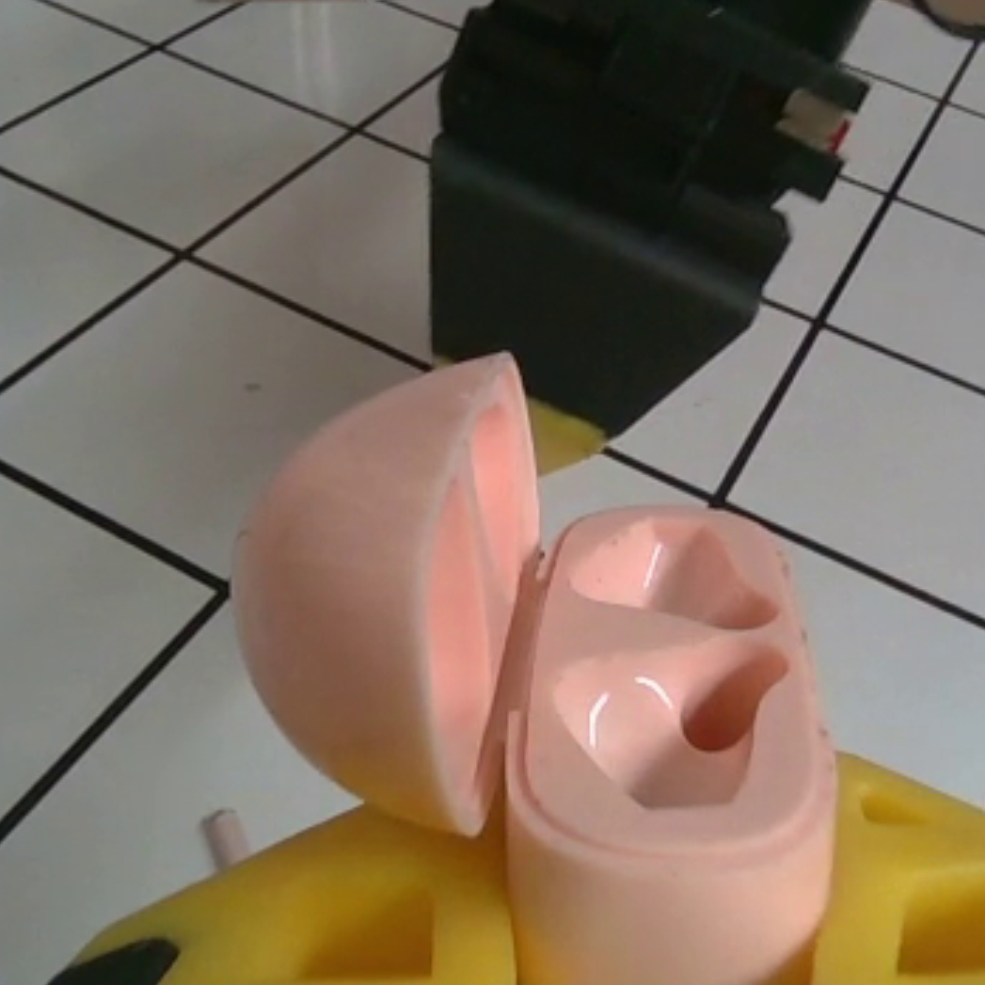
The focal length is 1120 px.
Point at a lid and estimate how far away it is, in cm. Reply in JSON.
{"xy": [393, 537], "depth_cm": 6.4}
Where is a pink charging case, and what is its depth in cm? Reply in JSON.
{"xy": [619, 678], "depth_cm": 7.7}
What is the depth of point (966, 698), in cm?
30.3
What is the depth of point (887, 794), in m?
0.079
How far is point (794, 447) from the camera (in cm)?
36.0
